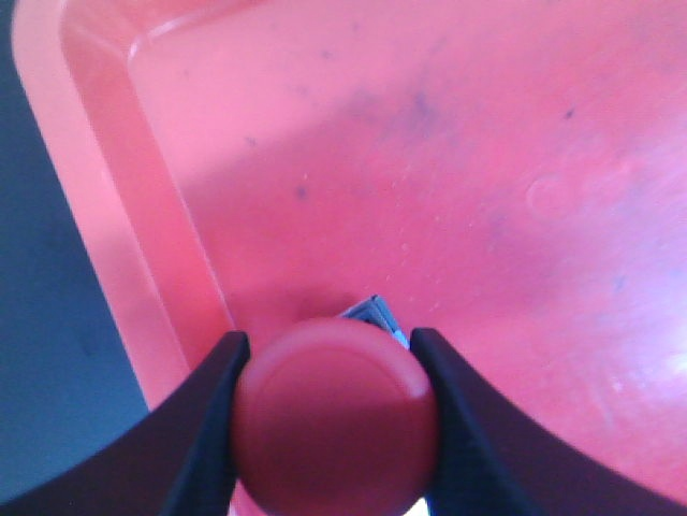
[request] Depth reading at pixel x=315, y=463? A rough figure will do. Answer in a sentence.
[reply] The image puts pixel x=315, y=463 at a depth of 4 inches.
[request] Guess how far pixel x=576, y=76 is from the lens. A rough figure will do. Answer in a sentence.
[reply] From the look of it, pixel x=576, y=76 is 8 inches from the camera.
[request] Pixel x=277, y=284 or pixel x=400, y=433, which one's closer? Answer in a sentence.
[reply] Out of pixel x=400, y=433 and pixel x=277, y=284, closest to the camera is pixel x=400, y=433.
